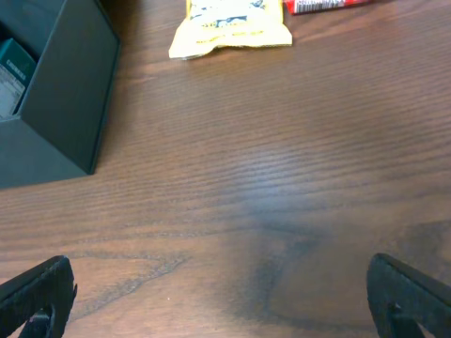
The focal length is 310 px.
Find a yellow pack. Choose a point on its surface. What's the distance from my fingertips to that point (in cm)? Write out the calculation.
Where the fingertips would meet: pixel (214, 279), depth ~ 9.5 cm
Yellow pack: pixel (225, 23), depth ~ 27.6 cm
Forward = object depth - fingertip depth = 27.6 - 9.5 = 18.1 cm
Right of the fingertips ~ 0.9 cm
Down from the fingertips ~ -16.6 cm
Total distance = sqrt(forward**2 + right**2 + down**2) = sqrt(18.1**2 + 0.9**2 + (-16.6)**2) = 24.6 cm
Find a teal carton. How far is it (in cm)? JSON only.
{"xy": [2, 84], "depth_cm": 30.7}
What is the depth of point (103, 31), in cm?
31.1
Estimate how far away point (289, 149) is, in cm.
22.0
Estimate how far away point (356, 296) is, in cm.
16.4
